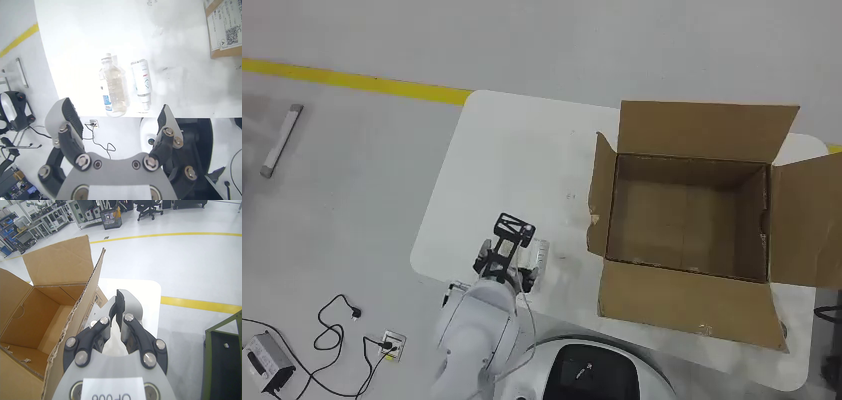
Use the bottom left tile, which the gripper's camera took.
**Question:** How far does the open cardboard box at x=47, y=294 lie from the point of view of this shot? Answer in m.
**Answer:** ~0.403m.

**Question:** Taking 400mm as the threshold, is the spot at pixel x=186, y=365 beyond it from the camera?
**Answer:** Yes.

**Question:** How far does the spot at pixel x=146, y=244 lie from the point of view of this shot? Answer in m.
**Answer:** ~1.608m.

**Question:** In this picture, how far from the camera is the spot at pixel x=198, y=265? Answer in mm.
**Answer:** ~1093mm.

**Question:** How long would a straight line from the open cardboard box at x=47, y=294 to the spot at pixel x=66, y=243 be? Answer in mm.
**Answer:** ~273mm.

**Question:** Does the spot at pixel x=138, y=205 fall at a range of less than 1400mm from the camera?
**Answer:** No.

